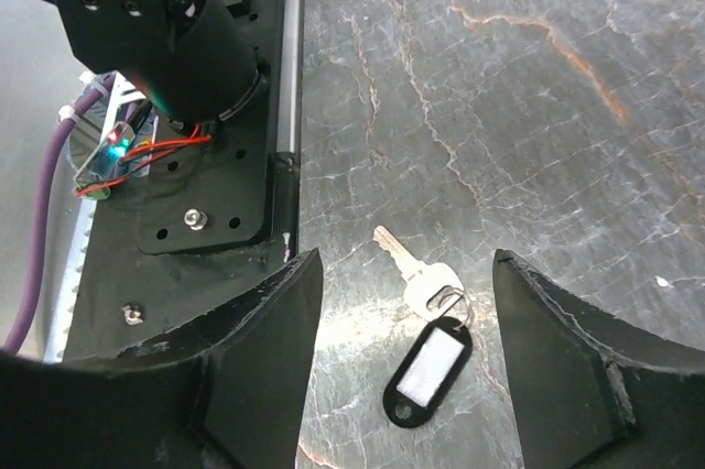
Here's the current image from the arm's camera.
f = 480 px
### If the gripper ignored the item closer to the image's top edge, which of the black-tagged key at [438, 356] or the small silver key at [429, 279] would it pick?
The black-tagged key.

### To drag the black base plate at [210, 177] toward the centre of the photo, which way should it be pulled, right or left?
Right.

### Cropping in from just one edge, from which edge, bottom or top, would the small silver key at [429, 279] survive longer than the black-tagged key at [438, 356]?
Bottom.

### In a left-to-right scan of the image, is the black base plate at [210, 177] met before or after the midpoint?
Before.

